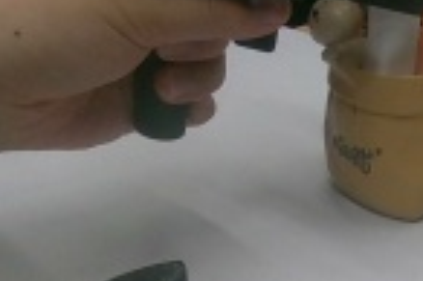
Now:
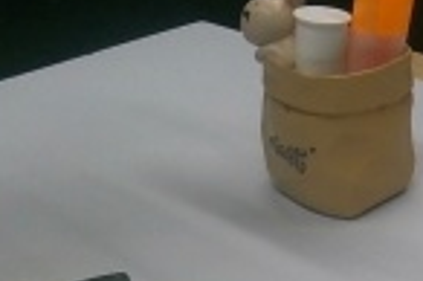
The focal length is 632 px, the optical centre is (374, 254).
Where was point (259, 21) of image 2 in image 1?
[328, 20]
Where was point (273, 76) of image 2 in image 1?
[340, 76]
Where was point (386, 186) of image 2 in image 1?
out of view
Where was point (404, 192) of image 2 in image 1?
out of view
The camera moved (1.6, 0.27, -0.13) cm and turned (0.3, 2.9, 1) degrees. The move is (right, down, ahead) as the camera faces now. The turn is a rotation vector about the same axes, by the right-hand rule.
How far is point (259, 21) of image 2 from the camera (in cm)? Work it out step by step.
Match in image 1: (328, 20)
Lens distortion: small
Corrected for the turn = (328, 20) rotated by (-0.3, -2.9, -1) degrees = (292, 24)
Parallax in x = 292 − 259 = 33 px
Pixels from centre = 292 − 374 = -82 px
Depth = (focal length × move right − pixels from centre × move ahead) ÷ parallax = (632 × 1.6 − (-82) × (-0.13)) ÷ 33 = (1011.2 − 10.66) ÷ 33 = 1000.54 ÷ 33 = 30.3 cm
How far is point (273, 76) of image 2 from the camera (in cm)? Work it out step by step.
Match in image 1: (340, 76)
Lens distortion: small
Corrected for the turn = (340, 76) rotated by (-0.3, -2.9, -1) degrees = (305, 80)
Parallax in x = 305 − 273 = 32 px
Pixels from centre = 305 − 374 = -69 px
Depth = (focal length × move right − pixels from centre × move ahead) ÷ parallax = (632 × 1.6 − (-69) × (-0.13)) ÷ 32 = (1011.2 − 8.97) ÷ 32 = 1002.23 ÷ 32 = 31.3 cm
